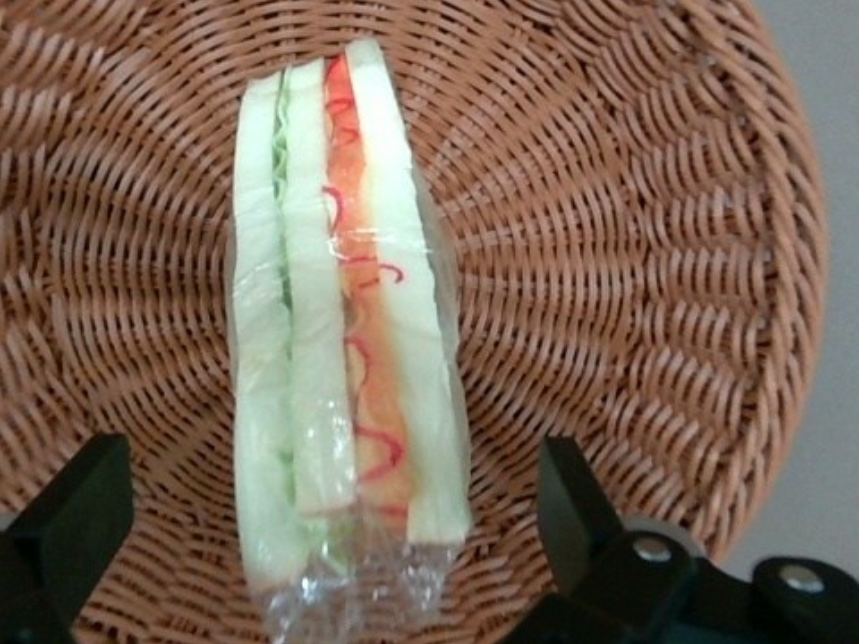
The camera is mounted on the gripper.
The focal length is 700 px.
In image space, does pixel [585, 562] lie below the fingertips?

Yes.

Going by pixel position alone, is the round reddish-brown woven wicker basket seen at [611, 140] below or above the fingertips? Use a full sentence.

In the photo, the round reddish-brown woven wicker basket seen at [611, 140] is above the fingertips.

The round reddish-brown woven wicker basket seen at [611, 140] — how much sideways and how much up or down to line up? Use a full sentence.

For a straight-on approach to the round reddish-brown woven wicker basket, shift the end effector 9.0 centimeters to the right and 6.8 centimeters up.

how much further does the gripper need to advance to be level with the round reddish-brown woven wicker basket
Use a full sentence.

Looking down the gripper's axis, the fingertips are behind the round reddish-brown woven wicker basket by 9.2 centimeters.

